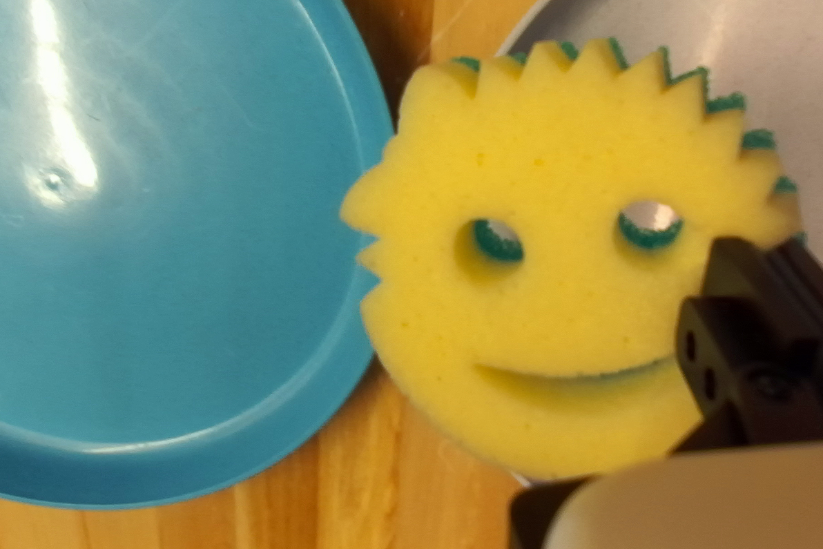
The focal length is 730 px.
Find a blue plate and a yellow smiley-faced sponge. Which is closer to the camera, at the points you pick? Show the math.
Blue plate: at (98, 121), depth ≈ 24.8 cm
Yellow smiley-faced sponge: at (563, 180), depth ≈ 14.6 cm
Depths: 14.6 < 24.8
Answer: yellow smiley-faced sponge
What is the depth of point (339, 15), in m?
0.213
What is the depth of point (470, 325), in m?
0.161
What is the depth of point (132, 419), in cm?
29.7
